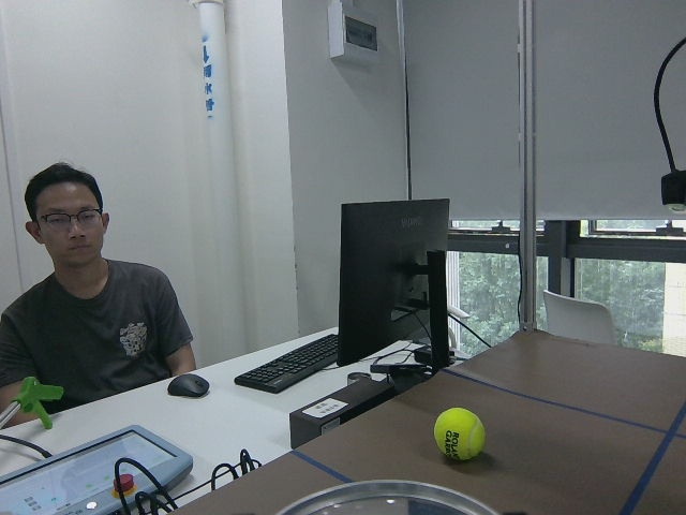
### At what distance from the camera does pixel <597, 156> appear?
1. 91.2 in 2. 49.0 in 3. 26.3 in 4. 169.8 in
1.

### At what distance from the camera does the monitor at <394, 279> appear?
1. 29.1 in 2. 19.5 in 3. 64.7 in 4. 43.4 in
4.

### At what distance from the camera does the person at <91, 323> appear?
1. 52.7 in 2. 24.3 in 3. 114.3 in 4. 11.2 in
1.

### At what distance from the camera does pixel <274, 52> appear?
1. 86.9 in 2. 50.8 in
1.

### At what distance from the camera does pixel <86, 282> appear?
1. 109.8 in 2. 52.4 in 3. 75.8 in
2.

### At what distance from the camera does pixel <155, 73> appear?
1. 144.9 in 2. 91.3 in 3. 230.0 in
2.

